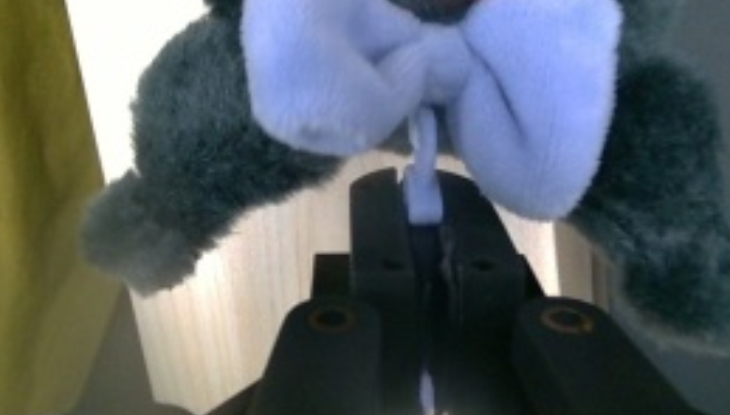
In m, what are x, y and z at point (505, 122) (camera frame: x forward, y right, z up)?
(0.070, 0.016, 0.010)

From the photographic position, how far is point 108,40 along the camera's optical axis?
17.2 centimetres

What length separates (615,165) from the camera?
7.7 centimetres

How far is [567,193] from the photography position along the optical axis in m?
0.069

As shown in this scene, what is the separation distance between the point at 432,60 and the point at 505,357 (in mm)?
39

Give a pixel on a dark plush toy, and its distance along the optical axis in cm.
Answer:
(438, 57), 7.1 cm

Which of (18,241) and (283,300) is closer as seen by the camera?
(283,300)

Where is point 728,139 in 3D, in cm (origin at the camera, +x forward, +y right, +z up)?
(15.3, 9.1, 1.7)

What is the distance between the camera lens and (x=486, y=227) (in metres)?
0.091

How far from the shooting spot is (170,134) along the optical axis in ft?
0.256

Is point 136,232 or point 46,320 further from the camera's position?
point 46,320

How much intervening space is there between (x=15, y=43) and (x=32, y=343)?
0.440ft

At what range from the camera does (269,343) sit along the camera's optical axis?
19.7cm

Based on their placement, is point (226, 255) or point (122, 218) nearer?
point (122, 218)

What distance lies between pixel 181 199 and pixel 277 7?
0.031 metres

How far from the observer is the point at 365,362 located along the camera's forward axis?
0.064m

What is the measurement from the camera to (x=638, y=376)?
6.2 centimetres

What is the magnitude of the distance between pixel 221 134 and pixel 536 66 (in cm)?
3.9
